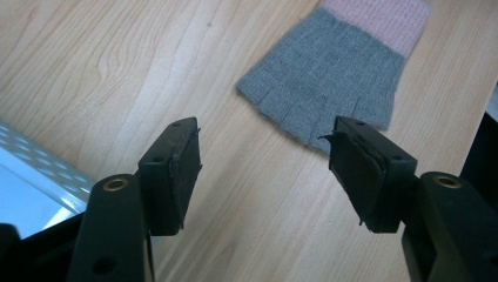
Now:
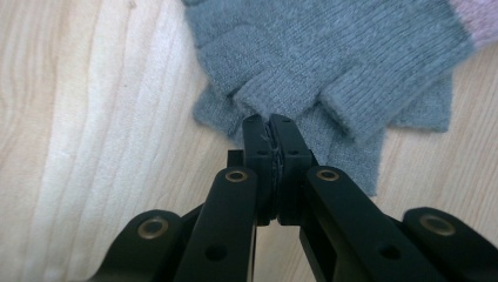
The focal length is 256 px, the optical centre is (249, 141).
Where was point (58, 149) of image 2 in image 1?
[144, 96]
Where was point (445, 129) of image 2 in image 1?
[387, 129]
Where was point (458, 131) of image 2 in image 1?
[397, 135]
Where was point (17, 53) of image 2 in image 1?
[134, 37]
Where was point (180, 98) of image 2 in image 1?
[228, 81]
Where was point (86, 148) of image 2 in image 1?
[162, 99]
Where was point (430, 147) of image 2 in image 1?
hidden
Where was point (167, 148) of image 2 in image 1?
[214, 109]
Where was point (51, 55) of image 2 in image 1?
[154, 42]
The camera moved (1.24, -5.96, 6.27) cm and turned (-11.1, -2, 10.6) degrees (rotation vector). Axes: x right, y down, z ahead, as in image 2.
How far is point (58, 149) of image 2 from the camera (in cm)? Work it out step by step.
Same point in image 1: (144, 96)
Lens distortion: small
Corrected for the turn = (144, 96) rotated by (11.1, 2, -10.6) degrees = (138, 64)
Shift in y = 64 − 149 = -85 px
Pixels from centre = 64 − 141 = -77 px
Depth = (focal length × move down − pixels from centre × move ahead) ÷ shift = (256 × (-5.96) − (-77) × 6.27) ÷ (-85) = (-1525.76 − (-482.79)) ÷ (-85) = -1042.97 ÷ (-85) = 12.3 cm
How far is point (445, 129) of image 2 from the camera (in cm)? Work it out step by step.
Same point in image 1: (387, 129)
Lens distortion: small
Corrected for the turn = (387, 129) rotated by (11.1, 2, -10.6) degrees = (395, 50)
Shift in y = 50 − 129 = -79 px
Pixels from centre = 50 − 141 = -91 px
Depth = (focal length × move down − pixels from centre × move ahead) ÷ shift = (256 × (-5.96) − (-91) × 6.27) ÷ (-79) = (-1525.76 − (-570.57)) ÷ (-79) = -955.19 ÷ (-79) = 12.1 cm
